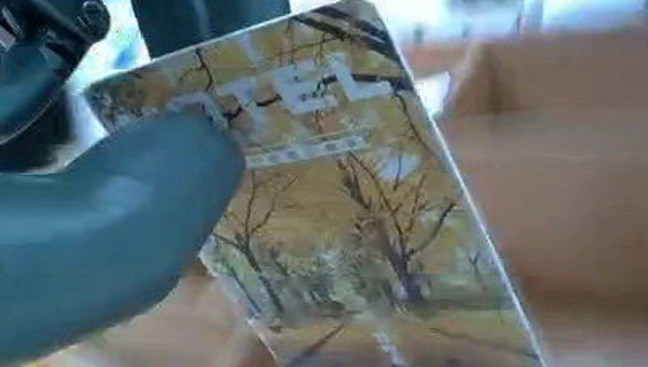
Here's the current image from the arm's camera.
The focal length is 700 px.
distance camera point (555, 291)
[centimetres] 21.3 centimetres
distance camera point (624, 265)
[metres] 0.200 metres
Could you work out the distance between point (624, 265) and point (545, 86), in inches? 2.6 inches
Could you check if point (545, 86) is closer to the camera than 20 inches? yep
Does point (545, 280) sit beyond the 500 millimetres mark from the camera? nope
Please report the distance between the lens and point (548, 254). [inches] 8.3 inches
